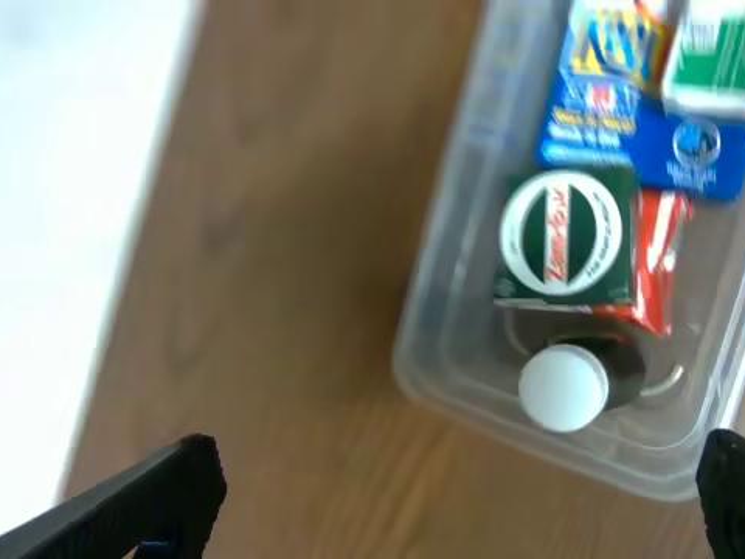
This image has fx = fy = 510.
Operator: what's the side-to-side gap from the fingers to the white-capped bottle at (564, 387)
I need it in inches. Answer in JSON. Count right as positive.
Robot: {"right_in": 1.6}
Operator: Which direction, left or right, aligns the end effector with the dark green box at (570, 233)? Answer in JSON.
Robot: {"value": "right"}
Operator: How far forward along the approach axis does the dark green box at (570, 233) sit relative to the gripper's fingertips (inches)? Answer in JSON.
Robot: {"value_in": 5.6}
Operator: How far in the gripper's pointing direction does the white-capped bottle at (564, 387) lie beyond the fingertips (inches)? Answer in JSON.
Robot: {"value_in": 2.9}
